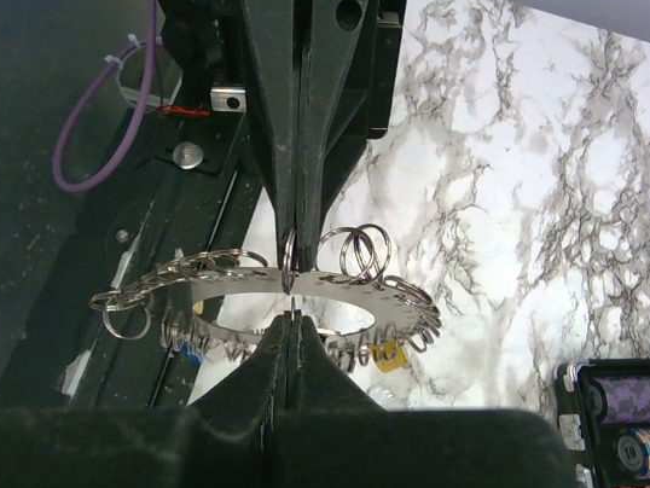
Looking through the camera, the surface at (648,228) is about 20.1 inches away.
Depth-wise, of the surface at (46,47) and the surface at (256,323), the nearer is the surface at (256,323).
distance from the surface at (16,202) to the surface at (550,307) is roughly 20.5 inches
